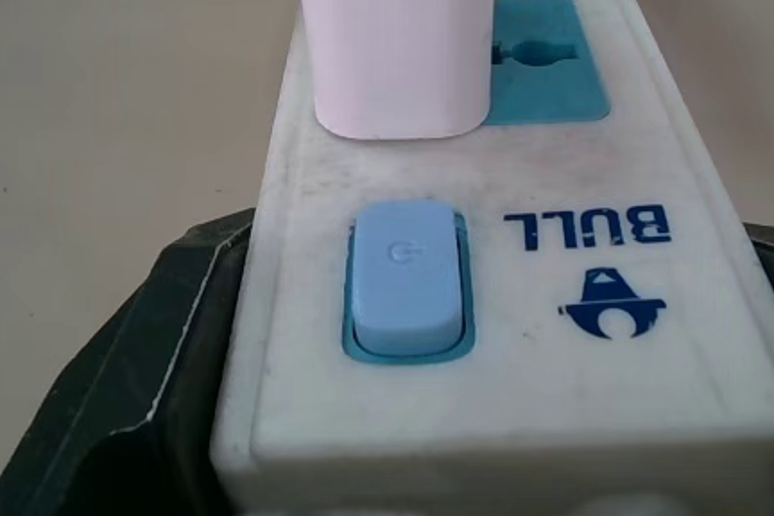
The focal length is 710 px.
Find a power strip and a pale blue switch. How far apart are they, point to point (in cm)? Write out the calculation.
Power strip: at (577, 402), depth ≈ 6.5 cm
Pale blue switch: at (407, 267), depth ≈ 7.1 cm
Offset across the image ≈ 2.0 cm
Depth offset = 7.1 - 6.5 = 0.6 cm
Distance = √(offset across the image² + depth offset²) = √(2.0² + 0.6²) = 2.1 cm
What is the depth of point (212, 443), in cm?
6.3
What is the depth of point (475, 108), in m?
0.090
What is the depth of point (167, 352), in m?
0.064
